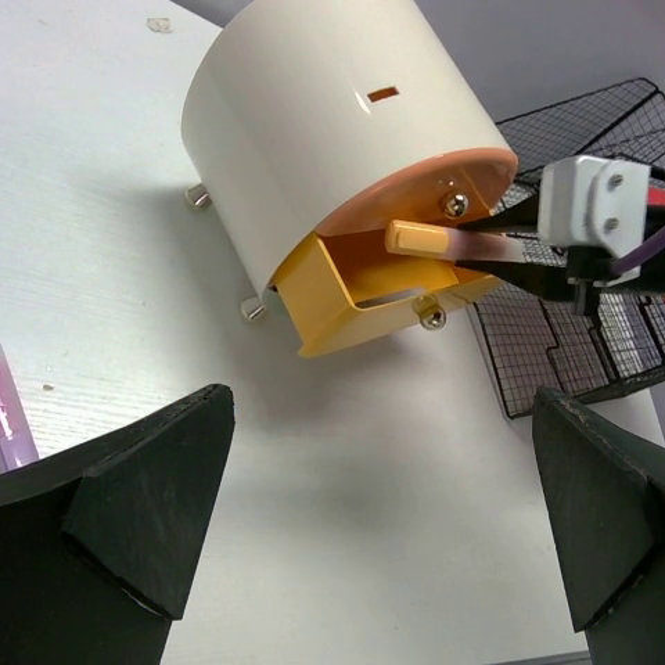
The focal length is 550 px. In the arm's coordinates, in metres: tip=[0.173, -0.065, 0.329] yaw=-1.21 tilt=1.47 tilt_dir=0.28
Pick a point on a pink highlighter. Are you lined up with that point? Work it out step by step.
Pink highlighter: pixel (9, 437)
Spot straight below the gripper: (110, 562)
Error right in the image ≈ -0.084 m
Error up in the image ≈ 0.067 m
Image right, in the arm's axes = (cos(yaw), sin(yaw)) = (cos(-1.21), sin(-1.21)) = (0.353, -0.936)
Image up, in the arm's axes = (-sin(yaw), cos(yaw)) = (0.936, 0.353)
Move = error right · image right + error up · image up = -0.084 · (0.353, -0.936) + 0.067 · (0.936, 0.353) = (0.033, 0.102) m
Target = tip + move = (0.173, -0.065) + (0.033, 0.102) = (0.206, 0.037) m
Length of the move = √(0.033² + 0.102²) = 0.107 m
Lined up (within 0.02 m)? 0.107 ≥ 0.02, so no
